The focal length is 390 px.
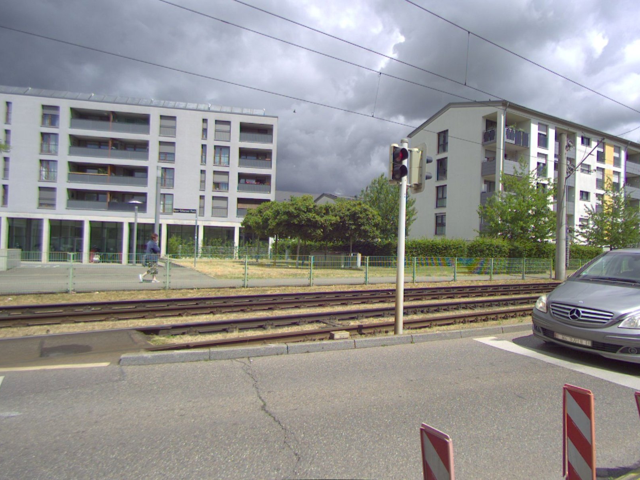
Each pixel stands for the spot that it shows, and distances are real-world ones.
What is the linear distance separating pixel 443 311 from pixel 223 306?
560cm

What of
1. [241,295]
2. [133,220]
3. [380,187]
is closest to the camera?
[241,295]

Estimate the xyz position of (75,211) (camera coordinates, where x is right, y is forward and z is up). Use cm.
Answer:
(-2611, 4298, 294)

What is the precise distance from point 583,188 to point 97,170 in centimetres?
5201

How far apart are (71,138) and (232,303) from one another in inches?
1745

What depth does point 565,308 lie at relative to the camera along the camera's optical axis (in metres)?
5.47

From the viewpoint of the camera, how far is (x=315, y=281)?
15.0m

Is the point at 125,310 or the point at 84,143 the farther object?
the point at 84,143

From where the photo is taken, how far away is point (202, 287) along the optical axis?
12950mm

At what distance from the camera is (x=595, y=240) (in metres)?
34.8

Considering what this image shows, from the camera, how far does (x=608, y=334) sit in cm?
496

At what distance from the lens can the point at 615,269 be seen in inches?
269

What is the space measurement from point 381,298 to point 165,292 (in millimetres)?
6556

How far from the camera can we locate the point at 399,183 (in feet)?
21.5

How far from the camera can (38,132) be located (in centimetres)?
4267

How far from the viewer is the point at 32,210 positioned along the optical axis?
42.4 metres

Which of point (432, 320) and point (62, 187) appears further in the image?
point (62, 187)

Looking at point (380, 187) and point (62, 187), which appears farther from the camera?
point (62, 187)

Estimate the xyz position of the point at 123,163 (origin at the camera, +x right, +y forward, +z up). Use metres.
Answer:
(-21.43, 43.69, 8.07)

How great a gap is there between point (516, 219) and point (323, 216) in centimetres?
1258

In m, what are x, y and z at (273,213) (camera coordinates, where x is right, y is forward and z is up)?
(-2.69, 22.87, 1.47)

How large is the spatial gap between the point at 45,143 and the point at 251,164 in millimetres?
21487

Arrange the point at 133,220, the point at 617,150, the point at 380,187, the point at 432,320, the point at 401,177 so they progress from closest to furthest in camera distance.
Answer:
the point at 401,177, the point at 432,320, the point at 380,187, the point at 133,220, the point at 617,150
